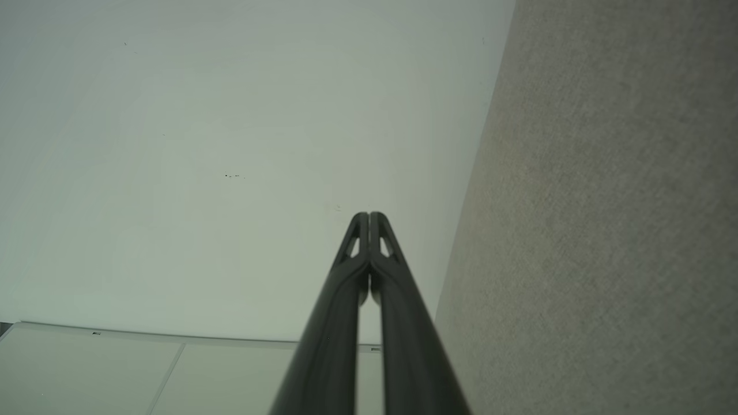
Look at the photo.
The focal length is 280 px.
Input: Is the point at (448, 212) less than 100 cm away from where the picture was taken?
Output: Yes.
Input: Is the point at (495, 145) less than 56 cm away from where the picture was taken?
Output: Yes.
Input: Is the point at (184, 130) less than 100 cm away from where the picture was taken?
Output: Yes.
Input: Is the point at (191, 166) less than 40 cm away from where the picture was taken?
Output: No.
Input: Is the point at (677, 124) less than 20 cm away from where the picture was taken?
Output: Yes.
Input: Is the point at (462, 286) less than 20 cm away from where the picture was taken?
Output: No.
